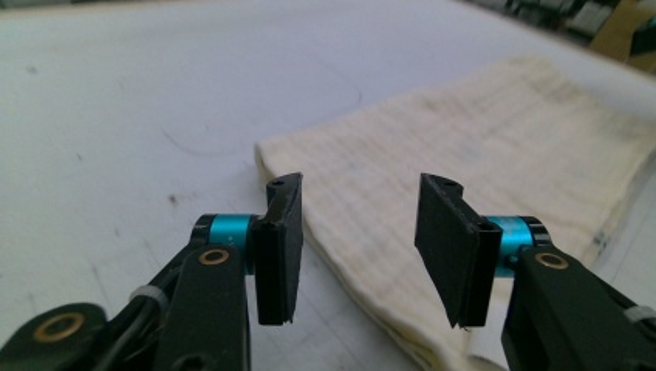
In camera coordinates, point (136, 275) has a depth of thirteen centimetres.
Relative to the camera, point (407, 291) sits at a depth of fourteen centimetres.
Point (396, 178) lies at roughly nineteen centimetres from the camera.
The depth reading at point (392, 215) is seventeen centimetres.
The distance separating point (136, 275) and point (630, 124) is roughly thirty-nine centimetres.
